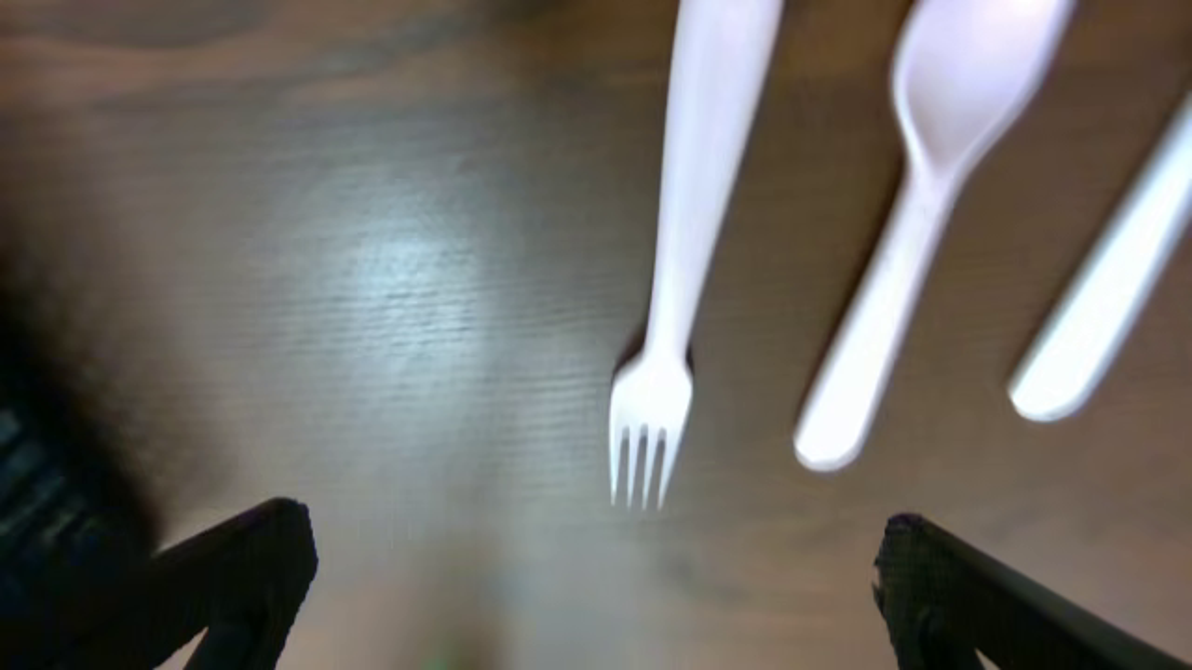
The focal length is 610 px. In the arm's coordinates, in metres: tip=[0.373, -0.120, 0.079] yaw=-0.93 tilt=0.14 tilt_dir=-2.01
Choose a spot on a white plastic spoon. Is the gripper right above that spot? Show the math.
White plastic spoon: pixel (978, 45)
Where the gripper would land: (571, 287)
Error right in the picture ≈ 0.089 m
Error up in the picture ≈ 0.064 m
Picture right, in the arm's axes = (cos(yaw), sin(yaw)) = (cos(-0.93), sin(-0.93)) = (0.598, -0.802)
Picture up, in the arm's axes = (-sin(yaw), cos(yaw)) = (0.802, 0.598)
Move = error right · picture right + error up · picture up = 0.089 · (0.598, -0.802) + 0.064 · (0.802, 0.598) = (0.105, -0.033) m
Goal = tip + move = (0.373, -0.120) + (0.105, -0.033) = (0.478, -0.153) m
Length of the move = √(0.105² + (-0.033)²) = 0.110 m
Lined up (within 0.02 m)? 0.110 ≥ 0.02, so no
